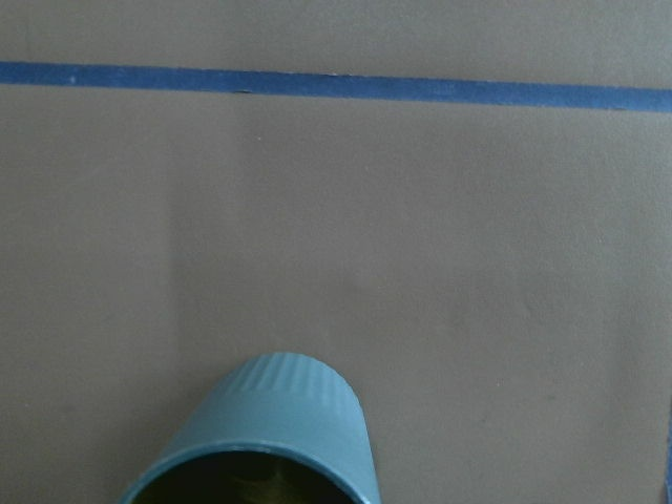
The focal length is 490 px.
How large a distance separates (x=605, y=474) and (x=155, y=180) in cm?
25.2

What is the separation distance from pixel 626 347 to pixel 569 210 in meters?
0.070

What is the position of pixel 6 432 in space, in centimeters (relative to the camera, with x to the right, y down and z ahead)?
(-15.7, 8.6, 22.9)

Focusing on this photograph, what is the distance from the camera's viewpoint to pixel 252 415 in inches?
6.19

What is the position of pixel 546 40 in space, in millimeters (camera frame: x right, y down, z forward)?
(94, -95, 218)

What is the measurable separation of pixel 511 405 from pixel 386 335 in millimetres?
68

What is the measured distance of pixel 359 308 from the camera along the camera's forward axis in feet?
0.740

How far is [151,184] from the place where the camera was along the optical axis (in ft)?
0.730

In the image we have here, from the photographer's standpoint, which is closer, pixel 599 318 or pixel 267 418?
pixel 267 418

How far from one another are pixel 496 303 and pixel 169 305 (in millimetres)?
152

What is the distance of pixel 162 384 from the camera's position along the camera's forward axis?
0.228 metres

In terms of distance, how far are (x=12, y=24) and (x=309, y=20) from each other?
0.135 metres

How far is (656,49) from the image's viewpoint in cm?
21.9

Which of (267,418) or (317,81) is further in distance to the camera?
(317,81)

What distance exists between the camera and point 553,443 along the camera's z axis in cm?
22.9

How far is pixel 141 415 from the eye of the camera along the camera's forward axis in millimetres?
229

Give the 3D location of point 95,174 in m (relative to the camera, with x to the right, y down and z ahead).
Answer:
(-0.111, -0.035, 0.222)

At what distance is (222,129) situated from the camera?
0.726ft

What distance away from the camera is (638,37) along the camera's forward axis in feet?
0.716

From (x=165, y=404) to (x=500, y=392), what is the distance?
0.157 meters
